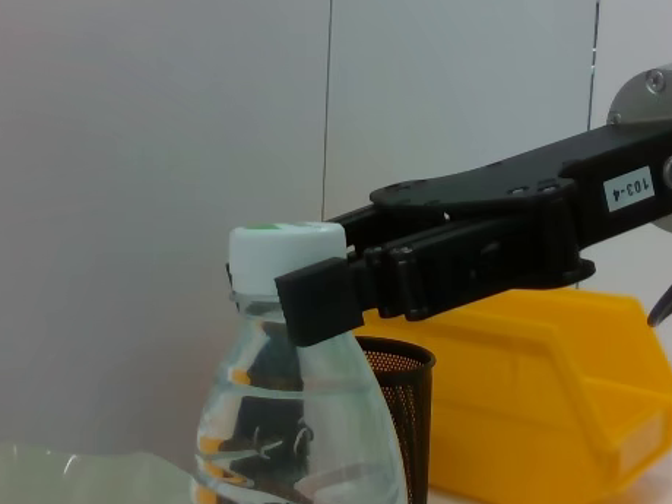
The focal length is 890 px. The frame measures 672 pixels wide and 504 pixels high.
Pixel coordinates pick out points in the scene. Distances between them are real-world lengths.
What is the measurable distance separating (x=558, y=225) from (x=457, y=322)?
10.09 inches

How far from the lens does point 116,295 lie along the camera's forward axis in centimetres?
51.1

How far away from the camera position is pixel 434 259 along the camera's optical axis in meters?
0.289

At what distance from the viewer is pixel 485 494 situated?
1.833ft

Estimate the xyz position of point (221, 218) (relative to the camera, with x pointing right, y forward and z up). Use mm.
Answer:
(-74, 567, 22)

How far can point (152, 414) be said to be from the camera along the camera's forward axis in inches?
21.33

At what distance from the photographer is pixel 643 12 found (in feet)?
2.940

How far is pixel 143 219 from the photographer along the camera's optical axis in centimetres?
51.9

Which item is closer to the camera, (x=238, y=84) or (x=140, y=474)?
(x=140, y=474)

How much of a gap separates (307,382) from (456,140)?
0.498 metres

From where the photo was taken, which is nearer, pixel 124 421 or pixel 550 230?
pixel 550 230

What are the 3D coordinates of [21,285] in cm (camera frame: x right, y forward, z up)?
(-16.6, 46.4, -1.8)

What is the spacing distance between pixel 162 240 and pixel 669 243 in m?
0.569

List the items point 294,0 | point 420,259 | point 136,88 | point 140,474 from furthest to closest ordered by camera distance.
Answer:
point 294,0, point 136,88, point 140,474, point 420,259

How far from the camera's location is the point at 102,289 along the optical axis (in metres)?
0.503

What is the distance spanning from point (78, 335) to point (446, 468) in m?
0.244

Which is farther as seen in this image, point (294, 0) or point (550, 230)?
point (294, 0)

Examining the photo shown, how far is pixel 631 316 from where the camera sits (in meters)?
0.620

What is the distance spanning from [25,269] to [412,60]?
36.8cm

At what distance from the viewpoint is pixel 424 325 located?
562mm

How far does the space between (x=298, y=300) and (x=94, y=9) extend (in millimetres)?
269

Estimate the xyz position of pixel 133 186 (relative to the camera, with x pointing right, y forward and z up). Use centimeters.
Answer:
(-11.8, 51.1, 3.8)

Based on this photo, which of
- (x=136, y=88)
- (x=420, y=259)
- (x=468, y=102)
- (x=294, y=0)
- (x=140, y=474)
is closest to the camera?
(x=420, y=259)
